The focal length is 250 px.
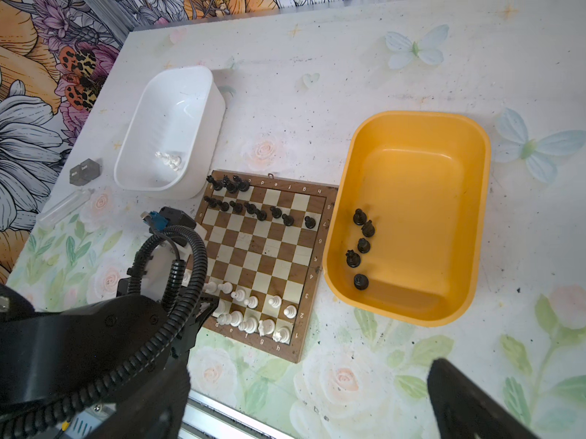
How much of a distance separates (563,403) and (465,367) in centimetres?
9.2

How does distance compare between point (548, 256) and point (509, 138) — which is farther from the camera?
point (509, 138)

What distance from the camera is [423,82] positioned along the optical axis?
0.40 m

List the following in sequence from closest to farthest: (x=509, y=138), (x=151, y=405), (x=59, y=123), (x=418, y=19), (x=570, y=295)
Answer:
(x=151, y=405)
(x=570, y=295)
(x=509, y=138)
(x=418, y=19)
(x=59, y=123)

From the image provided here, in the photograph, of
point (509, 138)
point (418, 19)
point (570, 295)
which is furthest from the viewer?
point (418, 19)

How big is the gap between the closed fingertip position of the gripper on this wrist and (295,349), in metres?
0.26

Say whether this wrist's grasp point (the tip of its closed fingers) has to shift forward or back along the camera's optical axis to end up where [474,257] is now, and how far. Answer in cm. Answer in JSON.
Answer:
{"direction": "forward", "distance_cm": 15.1}

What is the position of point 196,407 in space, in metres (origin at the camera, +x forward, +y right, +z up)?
(0.356, -0.139, -0.257)

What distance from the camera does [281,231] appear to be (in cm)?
38.2

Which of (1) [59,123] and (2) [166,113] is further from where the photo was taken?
(1) [59,123]

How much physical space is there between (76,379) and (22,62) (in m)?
0.82

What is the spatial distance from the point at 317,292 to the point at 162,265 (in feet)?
0.65

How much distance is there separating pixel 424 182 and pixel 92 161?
684 millimetres

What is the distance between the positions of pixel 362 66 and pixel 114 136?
0.58 metres

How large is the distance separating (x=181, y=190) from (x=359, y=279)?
1.076ft

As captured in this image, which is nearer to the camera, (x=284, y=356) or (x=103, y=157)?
(x=284, y=356)

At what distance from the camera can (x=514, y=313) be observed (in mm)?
267

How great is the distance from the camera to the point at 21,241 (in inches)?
25.40

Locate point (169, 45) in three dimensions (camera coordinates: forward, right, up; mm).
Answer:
(670, -309, 413)

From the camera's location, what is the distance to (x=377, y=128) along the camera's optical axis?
13.72 inches

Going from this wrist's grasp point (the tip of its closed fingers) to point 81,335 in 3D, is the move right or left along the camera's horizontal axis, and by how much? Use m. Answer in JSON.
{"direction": "left", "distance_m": 0.115}

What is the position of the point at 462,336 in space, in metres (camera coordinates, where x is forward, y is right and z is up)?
(0.277, 0.206, -0.132)

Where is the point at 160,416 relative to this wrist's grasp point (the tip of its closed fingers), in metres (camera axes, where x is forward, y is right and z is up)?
(-0.017, -0.046, -0.001)

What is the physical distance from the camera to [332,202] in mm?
370

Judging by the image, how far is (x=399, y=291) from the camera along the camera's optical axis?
312mm

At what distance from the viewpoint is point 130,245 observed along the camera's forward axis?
19.54 inches

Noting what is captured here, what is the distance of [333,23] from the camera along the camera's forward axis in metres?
0.51
